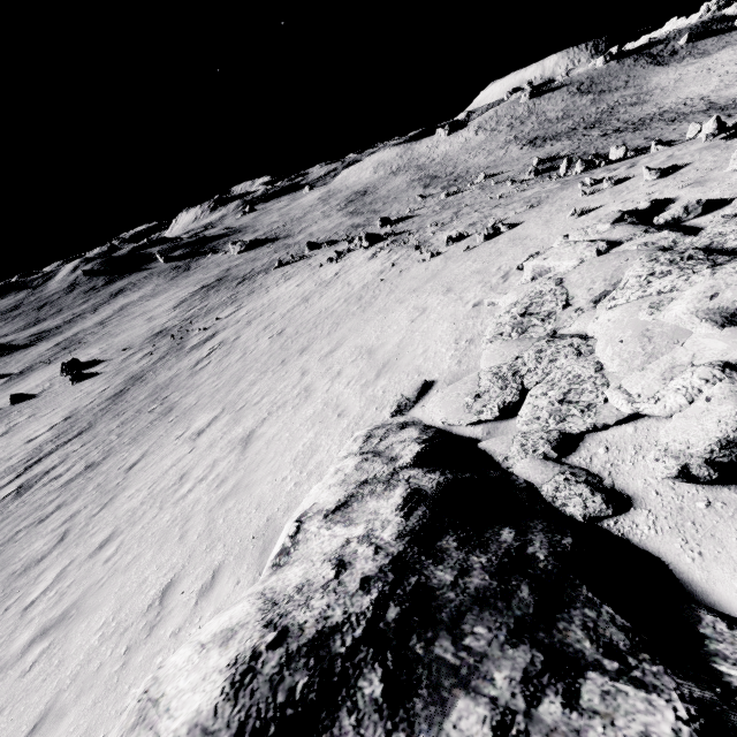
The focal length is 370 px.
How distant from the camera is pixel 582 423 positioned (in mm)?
4199

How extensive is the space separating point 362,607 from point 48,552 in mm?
12248

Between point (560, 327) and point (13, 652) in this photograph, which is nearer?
point (560, 327)

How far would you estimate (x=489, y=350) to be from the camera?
642 centimetres

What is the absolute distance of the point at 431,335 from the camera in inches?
357

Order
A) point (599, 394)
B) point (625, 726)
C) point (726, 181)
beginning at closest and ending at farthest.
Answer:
point (625, 726) < point (599, 394) < point (726, 181)

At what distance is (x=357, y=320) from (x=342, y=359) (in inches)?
119

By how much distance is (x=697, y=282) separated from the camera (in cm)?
433

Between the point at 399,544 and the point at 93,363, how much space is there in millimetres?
40155

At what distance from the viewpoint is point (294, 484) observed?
7.16m

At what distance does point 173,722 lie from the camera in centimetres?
215

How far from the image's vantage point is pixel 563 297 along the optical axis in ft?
20.5

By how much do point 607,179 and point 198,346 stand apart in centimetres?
2326

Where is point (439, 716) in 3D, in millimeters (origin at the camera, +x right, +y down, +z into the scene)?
(374, 1841, 1947)

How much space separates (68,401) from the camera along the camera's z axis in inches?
972

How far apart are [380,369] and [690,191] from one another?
7704 mm

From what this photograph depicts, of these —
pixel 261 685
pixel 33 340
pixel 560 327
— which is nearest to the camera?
pixel 261 685

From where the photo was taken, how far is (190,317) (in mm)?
37062

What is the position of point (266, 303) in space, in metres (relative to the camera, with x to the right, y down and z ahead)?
(-7.70, -4.92, 27.84)

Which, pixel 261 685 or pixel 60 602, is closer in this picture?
pixel 261 685

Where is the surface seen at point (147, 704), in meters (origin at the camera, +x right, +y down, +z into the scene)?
(-1.42, 2.16, 2.37)

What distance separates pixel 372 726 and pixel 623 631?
1630 mm

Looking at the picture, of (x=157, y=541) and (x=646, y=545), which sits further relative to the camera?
(x=157, y=541)
